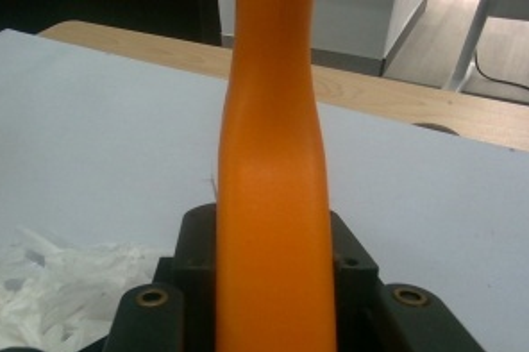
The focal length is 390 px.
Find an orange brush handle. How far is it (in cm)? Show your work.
Pixel: (274, 290)
Edge pixels: (218, 214), (327, 214)
Span in the image = 327 - 218 = 109 px
Real span ≈ 2.2 cm
Distance = focal length × real span / span in the image = 390 × 2.2 / 109 = 7.9 cm
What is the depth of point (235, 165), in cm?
8.2
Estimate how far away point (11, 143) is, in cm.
33.0
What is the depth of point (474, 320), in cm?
19.1
